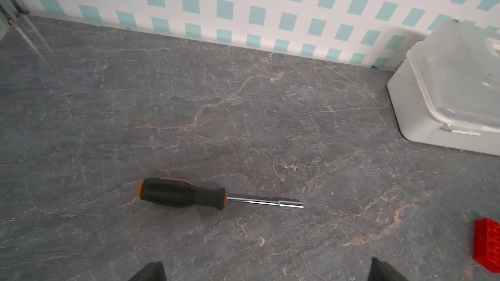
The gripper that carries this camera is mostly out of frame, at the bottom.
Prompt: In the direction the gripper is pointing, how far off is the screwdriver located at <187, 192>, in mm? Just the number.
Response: 132

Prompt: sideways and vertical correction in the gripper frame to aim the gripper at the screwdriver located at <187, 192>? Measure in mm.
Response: 85 left / 50 down

